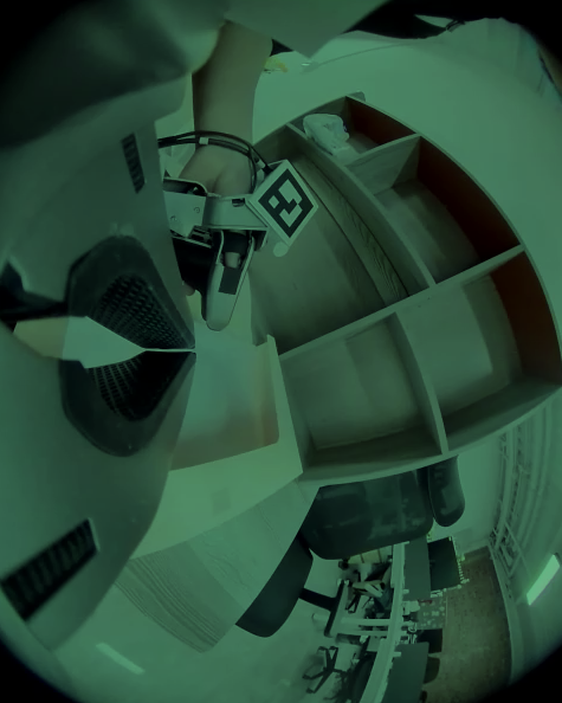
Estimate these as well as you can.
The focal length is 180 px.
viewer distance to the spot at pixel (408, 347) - 24.3cm
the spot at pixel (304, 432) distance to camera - 42.2cm
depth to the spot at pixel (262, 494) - 16.6cm
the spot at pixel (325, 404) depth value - 42.6cm
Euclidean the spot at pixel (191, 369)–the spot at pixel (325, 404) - 38.7cm
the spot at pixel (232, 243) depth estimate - 15.6cm
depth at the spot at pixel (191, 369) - 9.7cm
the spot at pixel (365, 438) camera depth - 38.0cm
